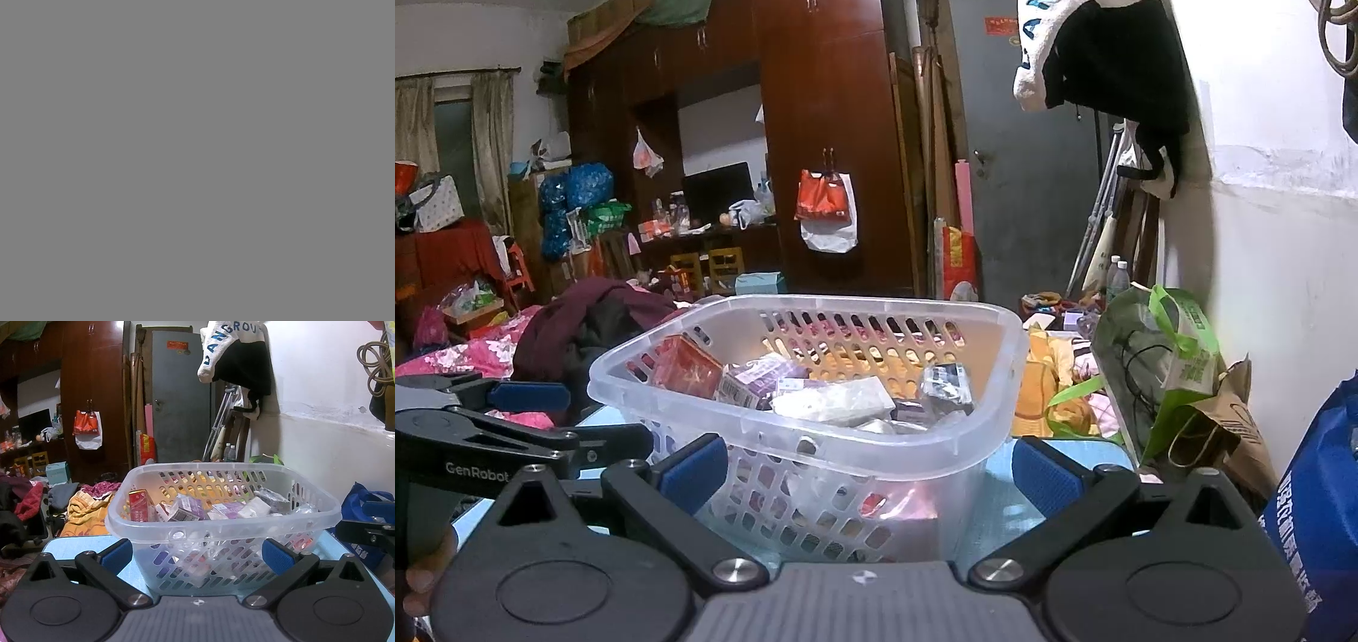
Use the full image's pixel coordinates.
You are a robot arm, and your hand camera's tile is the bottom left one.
The surface at (83, 378) lies at roughly 178.1 cm from the camera.
From where the picture was taken, the light blue table near (70, 543) is about 31.5 cm away.
The camera is separated from the basket near (223, 521) by 17.8 cm.
Between the surface at (298, 585) and the surface at (329, 470), the object deeper in the scene is the surface at (329, 470).
Along the camera's viewing axis, the surface at (160, 418) is 246.2 cm out.
Of the surface at (256, 493) and the surface at (355, 435), the lower depth value goes to the surface at (256, 493).
The surface at (185, 544) has a depth from the camera of 19.1 cm.
